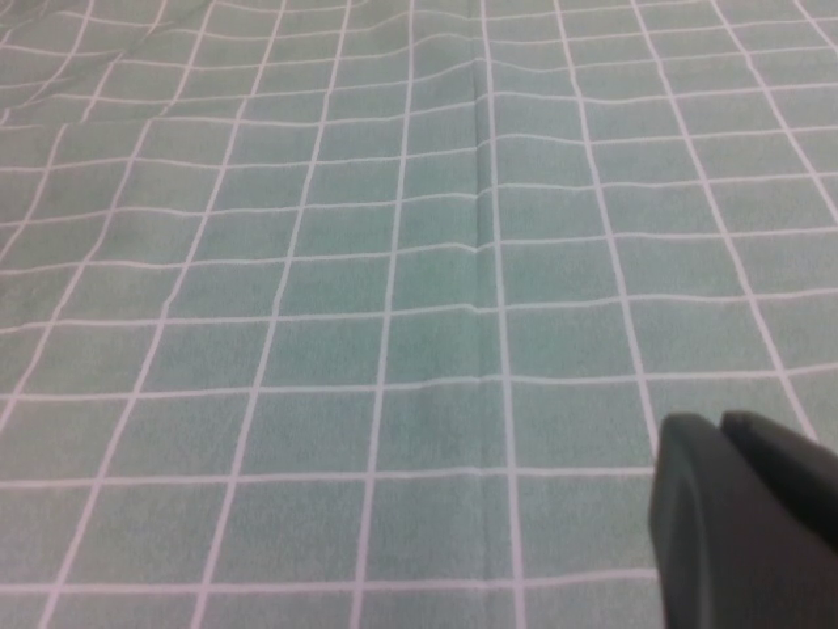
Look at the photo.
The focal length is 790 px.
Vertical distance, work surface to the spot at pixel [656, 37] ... 0.0cm
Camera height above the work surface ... 21.8cm
